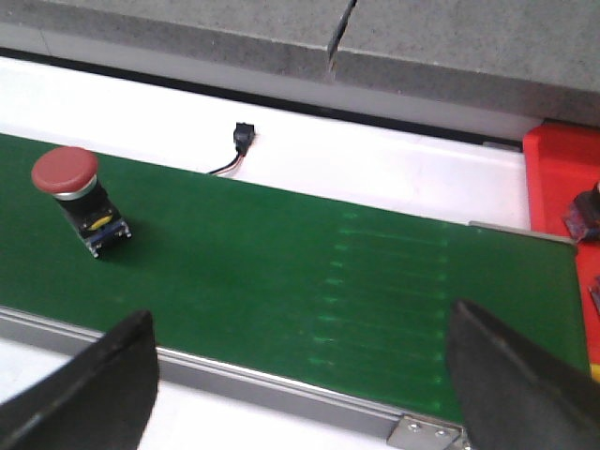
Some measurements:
What's the range from the camera to the point at column 568, row 431?
0.069 meters
Which of the point at column 287, row 47 and the point at column 340, row 376 is at the greater distance from the camera?
the point at column 287, row 47
What's the camera's distance to the point at column 486, row 156?
0.493 meters
nearer the camera? the point at column 474, row 411 or the point at column 421, row 125
the point at column 474, row 411
Is the point at column 329, row 190 less than 0.2 meters from the camera?
nope
Please give distance of the point at column 421, row 125 from the point at column 474, row 411.
0.448 meters
